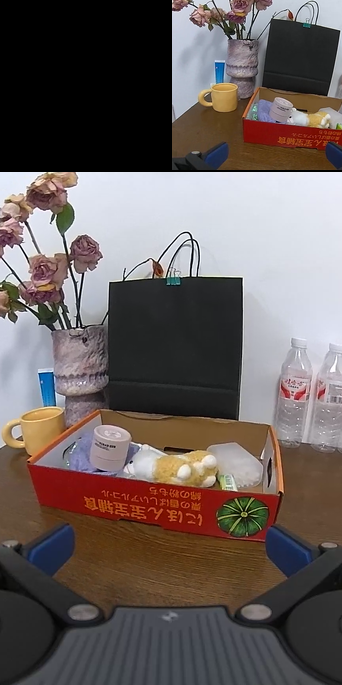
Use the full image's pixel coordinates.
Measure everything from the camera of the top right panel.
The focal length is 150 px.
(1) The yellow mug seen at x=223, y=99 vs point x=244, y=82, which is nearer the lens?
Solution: yellow mug seen at x=223, y=99
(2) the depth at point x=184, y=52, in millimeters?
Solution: 766
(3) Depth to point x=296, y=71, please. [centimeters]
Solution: 54.6
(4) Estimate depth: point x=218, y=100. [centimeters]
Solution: 50.7
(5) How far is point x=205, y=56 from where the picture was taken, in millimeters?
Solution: 748
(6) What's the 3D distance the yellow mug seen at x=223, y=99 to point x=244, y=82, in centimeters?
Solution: 14.6
